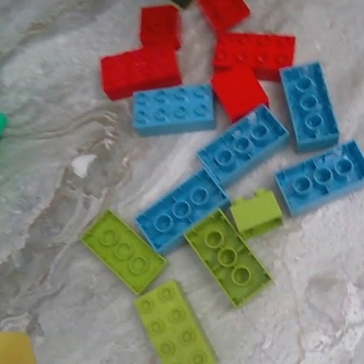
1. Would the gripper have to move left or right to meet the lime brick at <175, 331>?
left
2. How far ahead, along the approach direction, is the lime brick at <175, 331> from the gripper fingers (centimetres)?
15cm
